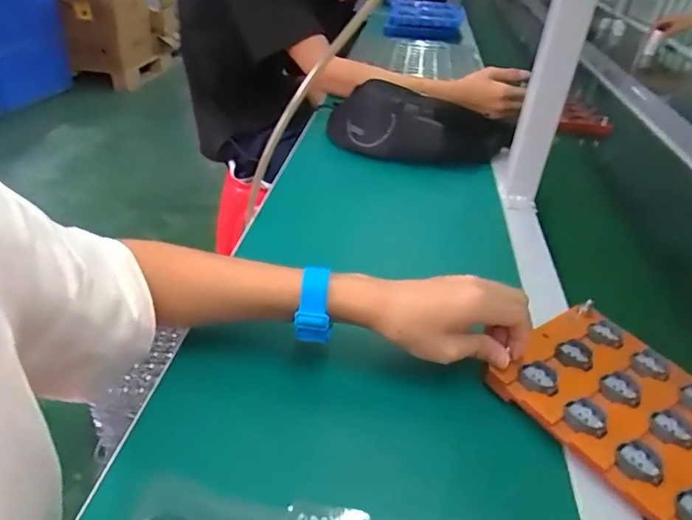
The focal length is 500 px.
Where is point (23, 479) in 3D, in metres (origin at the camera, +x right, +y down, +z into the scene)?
(-0.148, 0.100, 0.230)

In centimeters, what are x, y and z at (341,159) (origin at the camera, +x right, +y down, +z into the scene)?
(-0.6, -15.8, 78.7)

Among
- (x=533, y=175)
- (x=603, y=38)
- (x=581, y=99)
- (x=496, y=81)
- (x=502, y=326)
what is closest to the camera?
(x=502, y=326)

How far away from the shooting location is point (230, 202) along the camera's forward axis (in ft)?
3.952

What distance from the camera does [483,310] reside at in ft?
1.182

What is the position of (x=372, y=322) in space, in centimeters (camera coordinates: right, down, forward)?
(1.9, 4.6, 37.0)

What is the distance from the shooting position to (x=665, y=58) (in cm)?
182.8

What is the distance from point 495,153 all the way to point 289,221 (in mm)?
395

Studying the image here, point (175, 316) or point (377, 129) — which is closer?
point (175, 316)

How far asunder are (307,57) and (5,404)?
34.71 inches

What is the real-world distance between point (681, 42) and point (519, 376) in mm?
1883

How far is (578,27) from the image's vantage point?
0.672 meters

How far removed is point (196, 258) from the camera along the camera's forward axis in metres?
0.373

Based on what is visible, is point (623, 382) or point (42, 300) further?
point (623, 382)

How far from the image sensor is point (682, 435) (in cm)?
35.7

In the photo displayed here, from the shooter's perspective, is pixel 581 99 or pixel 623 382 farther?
pixel 581 99

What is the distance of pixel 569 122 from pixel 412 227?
43.4 cm

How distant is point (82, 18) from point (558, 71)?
8.062ft

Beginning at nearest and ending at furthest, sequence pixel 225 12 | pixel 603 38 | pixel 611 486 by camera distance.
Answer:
1. pixel 611 486
2. pixel 225 12
3. pixel 603 38

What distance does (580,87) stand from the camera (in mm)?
1028

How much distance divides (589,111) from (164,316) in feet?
3.146

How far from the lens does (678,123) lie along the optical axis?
3.340 feet

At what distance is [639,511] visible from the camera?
1.029ft
